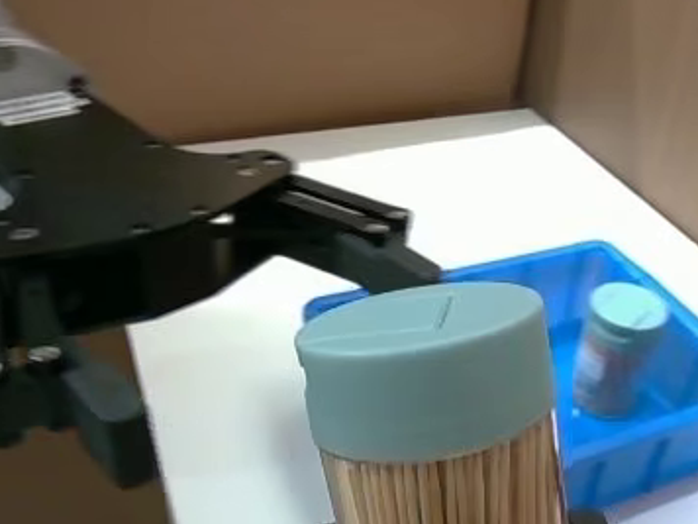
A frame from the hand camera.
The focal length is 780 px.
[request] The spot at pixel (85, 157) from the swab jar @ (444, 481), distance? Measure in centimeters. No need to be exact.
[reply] about 15 cm
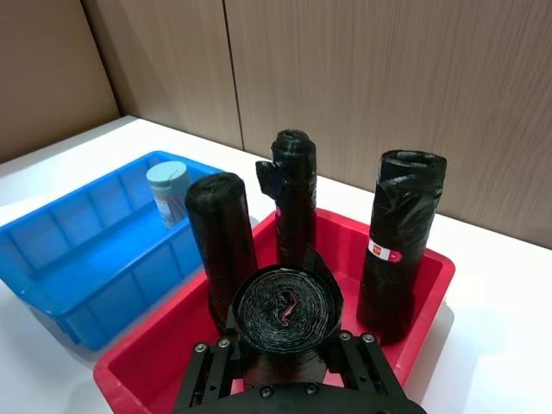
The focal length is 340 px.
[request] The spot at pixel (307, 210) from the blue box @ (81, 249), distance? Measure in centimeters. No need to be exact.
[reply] about 30 cm
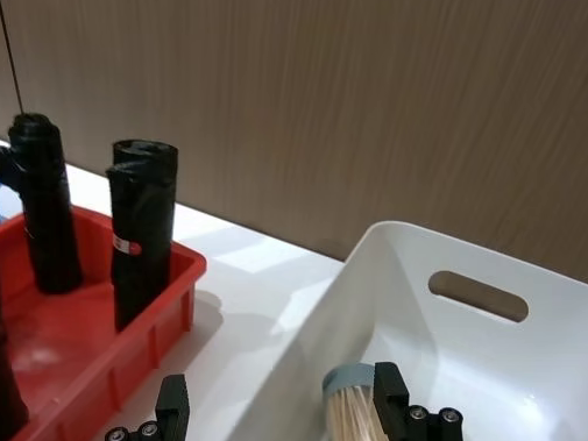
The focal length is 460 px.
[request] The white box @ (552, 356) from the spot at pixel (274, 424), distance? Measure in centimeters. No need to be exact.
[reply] about 24 cm
